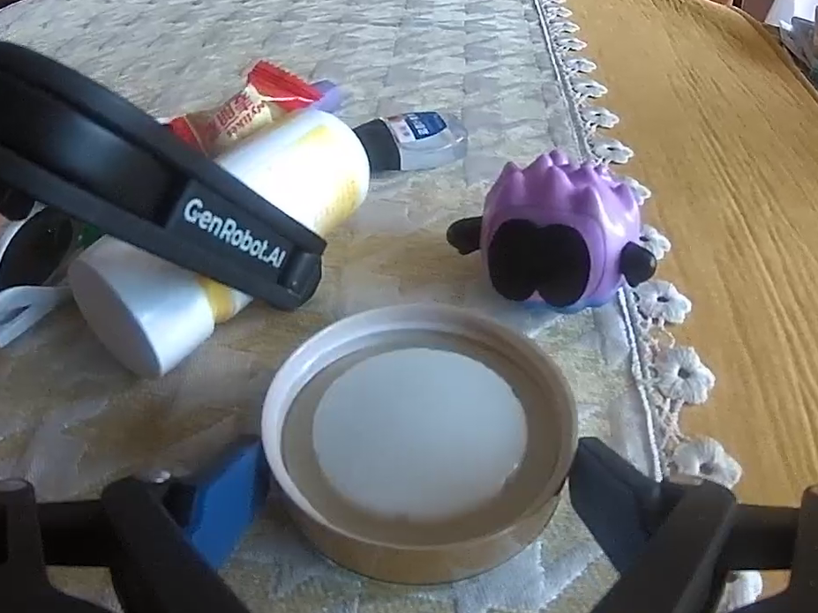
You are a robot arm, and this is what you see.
Question: open gripper how much for the purple toy seen at (557, 231)? (Unit: millimetres)
Answer: 52

Question: How far into the scene is the purple toy seen at (557, 231), counting from the camera? (Unit: millimetres)
Answer: 191

